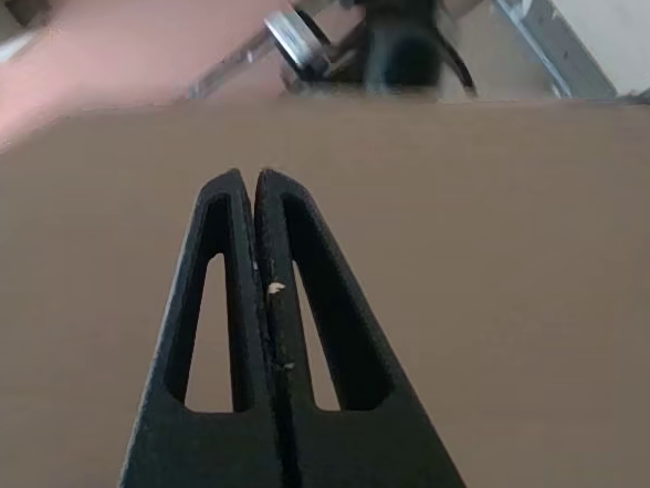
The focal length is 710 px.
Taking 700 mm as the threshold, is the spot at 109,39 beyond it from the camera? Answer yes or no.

Yes.

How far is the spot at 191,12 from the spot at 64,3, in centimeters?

26.3

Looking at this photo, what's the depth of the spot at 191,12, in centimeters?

136.5

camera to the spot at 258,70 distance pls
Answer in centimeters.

139.2

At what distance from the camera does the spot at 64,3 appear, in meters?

1.354

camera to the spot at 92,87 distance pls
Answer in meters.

1.413

